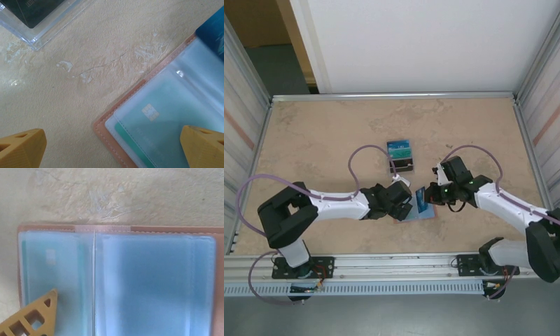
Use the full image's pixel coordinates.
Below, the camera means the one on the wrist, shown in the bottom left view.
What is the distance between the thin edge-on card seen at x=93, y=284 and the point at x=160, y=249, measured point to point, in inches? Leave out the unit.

2.0

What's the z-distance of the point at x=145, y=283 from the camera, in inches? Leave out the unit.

5.5

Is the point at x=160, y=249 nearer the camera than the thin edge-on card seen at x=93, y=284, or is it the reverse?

point at x=160, y=249

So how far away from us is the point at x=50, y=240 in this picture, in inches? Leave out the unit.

6.7

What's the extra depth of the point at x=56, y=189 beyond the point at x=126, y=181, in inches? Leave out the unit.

1.1

